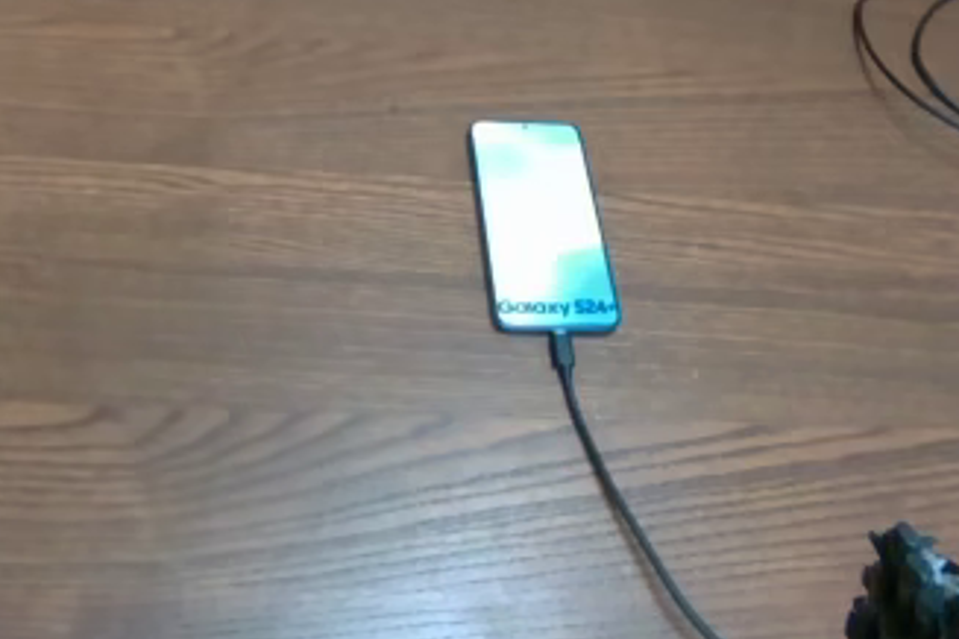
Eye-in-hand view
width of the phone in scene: 3 inches
